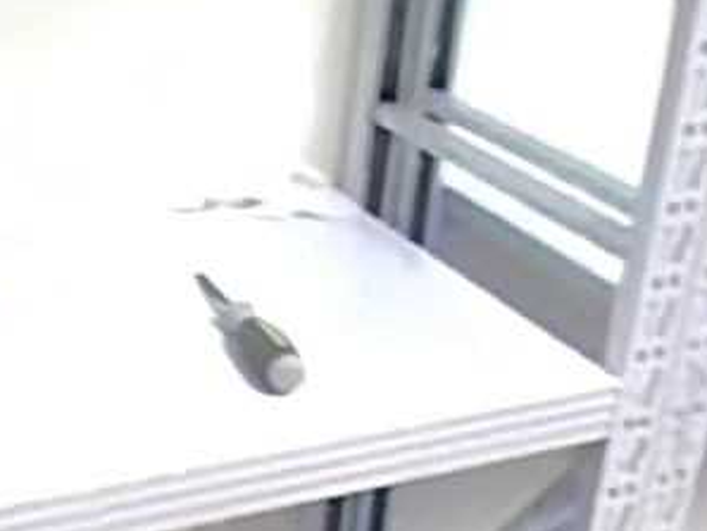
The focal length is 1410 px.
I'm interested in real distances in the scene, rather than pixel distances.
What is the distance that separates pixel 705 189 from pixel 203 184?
0.427m

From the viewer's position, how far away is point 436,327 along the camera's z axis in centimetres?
125.4

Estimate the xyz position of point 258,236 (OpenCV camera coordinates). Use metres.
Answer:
(-0.085, -0.025, 1.271)

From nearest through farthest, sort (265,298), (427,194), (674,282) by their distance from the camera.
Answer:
(674,282), (265,298), (427,194)

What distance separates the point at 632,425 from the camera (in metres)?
1.128

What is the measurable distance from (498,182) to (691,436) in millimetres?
249

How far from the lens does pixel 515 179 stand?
3.895 feet

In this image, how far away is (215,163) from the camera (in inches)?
49.06

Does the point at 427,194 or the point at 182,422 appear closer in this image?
the point at 182,422

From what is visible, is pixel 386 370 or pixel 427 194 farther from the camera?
pixel 427 194

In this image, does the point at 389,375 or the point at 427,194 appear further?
the point at 427,194

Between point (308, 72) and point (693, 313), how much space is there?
1.170ft

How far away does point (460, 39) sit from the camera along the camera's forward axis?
144.4cm

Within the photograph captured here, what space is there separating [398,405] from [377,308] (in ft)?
0.305

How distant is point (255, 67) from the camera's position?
115.5 cm

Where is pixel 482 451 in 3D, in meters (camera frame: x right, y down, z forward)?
(0.089, 0.132, 1.047)

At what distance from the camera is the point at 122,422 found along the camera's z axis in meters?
1.269

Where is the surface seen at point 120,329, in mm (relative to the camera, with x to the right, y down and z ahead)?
(-207, 58, 1253)

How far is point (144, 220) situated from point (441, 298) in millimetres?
266

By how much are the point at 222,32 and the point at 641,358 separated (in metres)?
0.396

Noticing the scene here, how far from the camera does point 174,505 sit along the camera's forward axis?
920 millimetres

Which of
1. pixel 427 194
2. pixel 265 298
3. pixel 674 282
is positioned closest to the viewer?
pixel 674 282

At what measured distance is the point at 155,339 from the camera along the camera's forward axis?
1.267 metres
